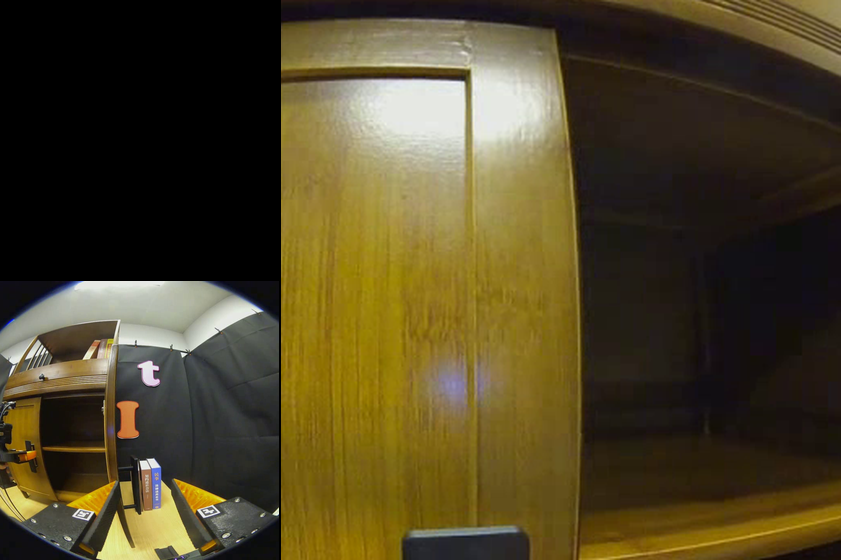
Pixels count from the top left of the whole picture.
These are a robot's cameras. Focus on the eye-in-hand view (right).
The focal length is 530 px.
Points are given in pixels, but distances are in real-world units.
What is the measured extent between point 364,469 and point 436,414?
1.15 inches

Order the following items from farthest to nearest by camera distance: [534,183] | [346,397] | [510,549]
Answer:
[534,183]
[346,397]
[510,549]

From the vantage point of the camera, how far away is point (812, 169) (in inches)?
13.21

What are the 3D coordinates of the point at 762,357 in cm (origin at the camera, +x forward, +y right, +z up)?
(47.5, 19.7, -7.5)

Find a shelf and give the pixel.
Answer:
(741,516)

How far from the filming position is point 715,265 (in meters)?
0.564

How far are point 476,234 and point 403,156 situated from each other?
38mm

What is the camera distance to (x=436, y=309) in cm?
15.3

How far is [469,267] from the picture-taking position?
16.0 centimetres

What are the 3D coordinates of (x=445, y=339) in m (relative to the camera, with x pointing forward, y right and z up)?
(0.152, -0.035, -0.020)

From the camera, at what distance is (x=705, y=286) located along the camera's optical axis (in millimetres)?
563

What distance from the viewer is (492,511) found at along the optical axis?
144 mm

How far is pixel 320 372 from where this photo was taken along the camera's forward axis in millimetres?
138

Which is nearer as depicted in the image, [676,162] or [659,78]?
[659,78]

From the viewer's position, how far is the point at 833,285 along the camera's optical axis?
394 mm

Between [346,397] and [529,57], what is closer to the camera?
[346,397]

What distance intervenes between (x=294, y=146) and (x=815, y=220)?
405 mm

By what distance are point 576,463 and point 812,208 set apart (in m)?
0.350
